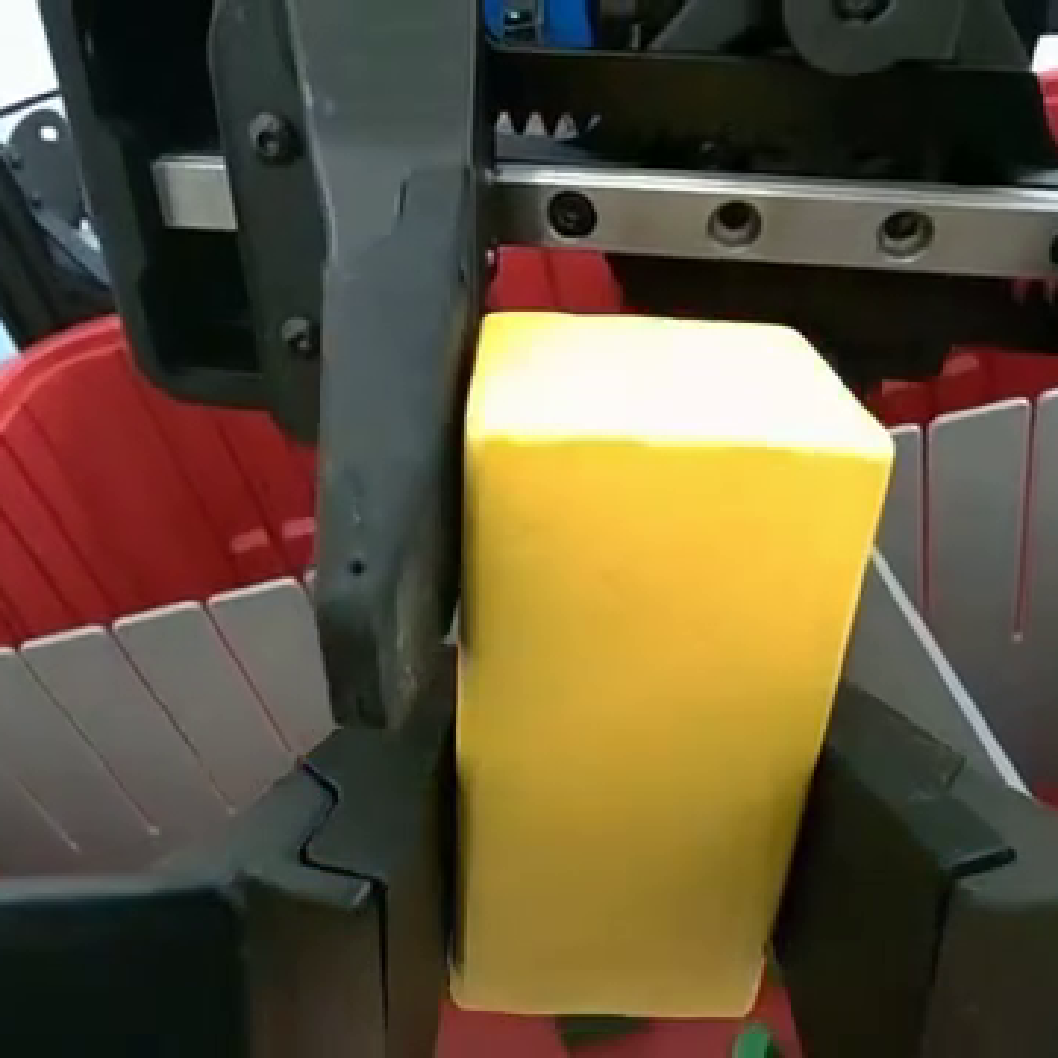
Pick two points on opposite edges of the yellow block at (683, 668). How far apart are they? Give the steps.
Real span ≈ 3.0 cm
Opposite edges: (461, 661), (837, 673)
Apparent span = √((837 - 461)² + (673 - 661)²) = 376 px
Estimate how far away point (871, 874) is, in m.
0.070
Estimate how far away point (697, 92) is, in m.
0.125
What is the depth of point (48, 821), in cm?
34.6
